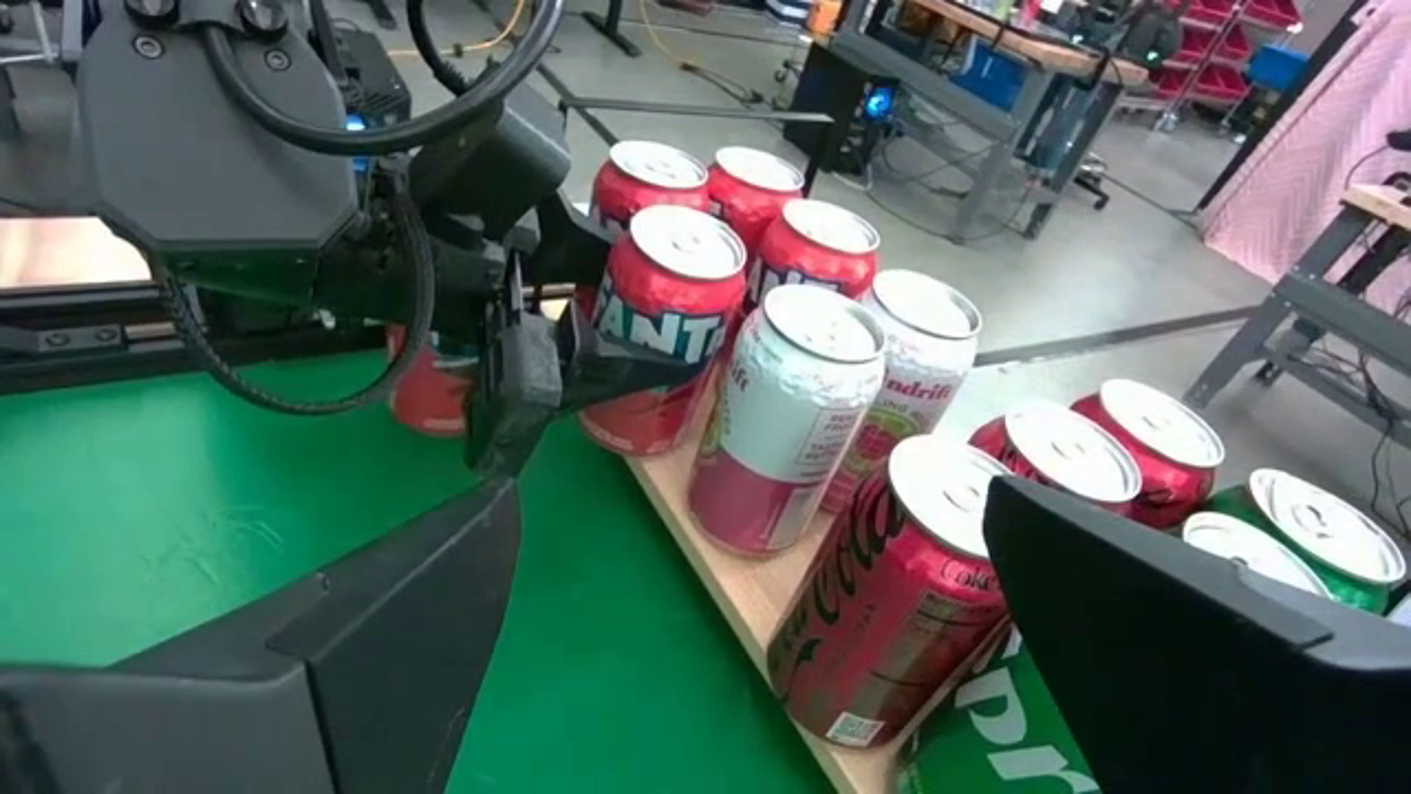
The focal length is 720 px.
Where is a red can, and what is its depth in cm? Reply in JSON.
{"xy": [673, 279], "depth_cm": 31.4}
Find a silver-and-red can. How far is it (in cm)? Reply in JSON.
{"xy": [894, 614], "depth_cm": 23.4}
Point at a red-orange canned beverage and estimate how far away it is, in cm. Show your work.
Pixel: (1041, 440)
Edges: (991, 422), (1141, 479)
Span in pixels = √((1141 - 991)² + (479 - 422)²) = 160 px
Physical span ≈ 5.9 cm
Depth = focal length · physical span / span in pixels = 720 · 5.9 / 160 = 26.6 cm
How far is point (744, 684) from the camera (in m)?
0.348
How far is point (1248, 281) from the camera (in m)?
3.717
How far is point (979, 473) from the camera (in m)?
0.248
